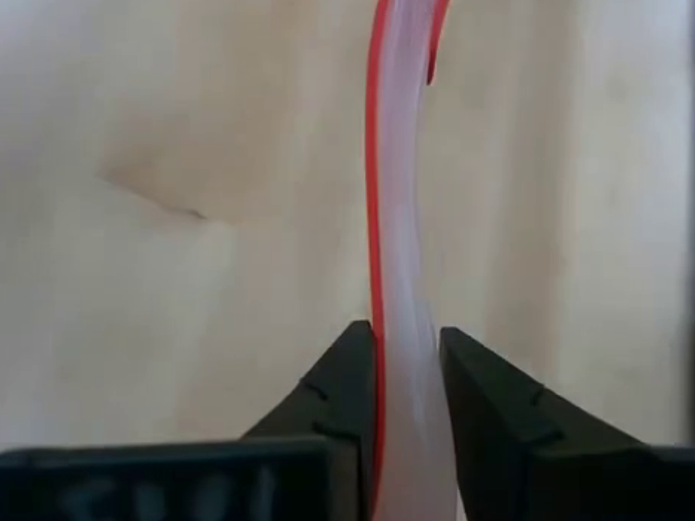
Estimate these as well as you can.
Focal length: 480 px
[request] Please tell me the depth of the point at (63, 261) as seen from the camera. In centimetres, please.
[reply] 13.7 centimetres
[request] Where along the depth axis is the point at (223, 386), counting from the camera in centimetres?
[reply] 14.0 centimetres
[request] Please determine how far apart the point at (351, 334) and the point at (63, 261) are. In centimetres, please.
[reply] 9.0 centimetres
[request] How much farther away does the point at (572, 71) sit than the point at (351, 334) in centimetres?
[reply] 10.6 centimetres
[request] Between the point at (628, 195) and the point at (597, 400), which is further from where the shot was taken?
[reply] the point at (628, 195)
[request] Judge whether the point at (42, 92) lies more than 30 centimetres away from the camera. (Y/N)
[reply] N
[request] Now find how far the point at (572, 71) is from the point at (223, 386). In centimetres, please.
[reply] 19.1 centimetres
